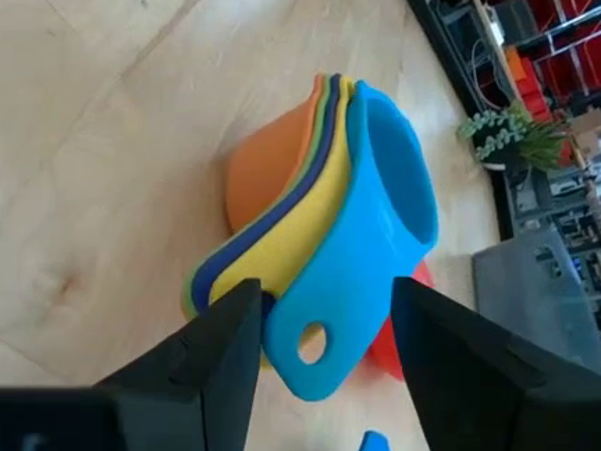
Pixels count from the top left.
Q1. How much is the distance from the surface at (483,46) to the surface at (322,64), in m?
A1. 3.38m

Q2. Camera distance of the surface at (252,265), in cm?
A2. 11cm

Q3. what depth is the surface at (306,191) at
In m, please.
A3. 0.13m

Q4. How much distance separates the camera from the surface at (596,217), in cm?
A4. 328cm

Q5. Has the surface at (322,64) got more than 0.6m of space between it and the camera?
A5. No

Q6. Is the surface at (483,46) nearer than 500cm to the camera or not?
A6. Yes

